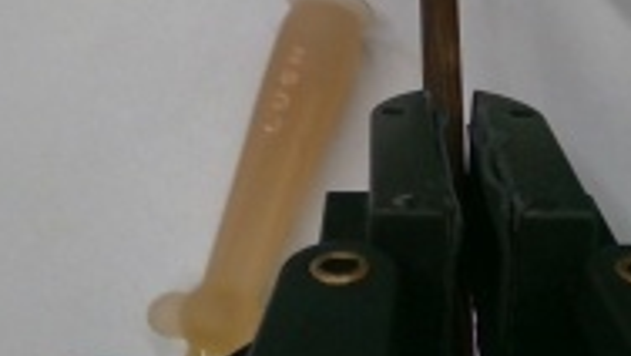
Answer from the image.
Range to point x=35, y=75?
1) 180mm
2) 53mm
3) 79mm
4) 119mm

1

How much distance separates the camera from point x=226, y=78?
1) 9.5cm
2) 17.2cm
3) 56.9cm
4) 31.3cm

2

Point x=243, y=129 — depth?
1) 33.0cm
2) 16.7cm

2

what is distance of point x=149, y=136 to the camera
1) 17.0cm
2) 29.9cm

1

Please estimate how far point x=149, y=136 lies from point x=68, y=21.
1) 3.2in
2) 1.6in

2

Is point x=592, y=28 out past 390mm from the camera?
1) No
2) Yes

1

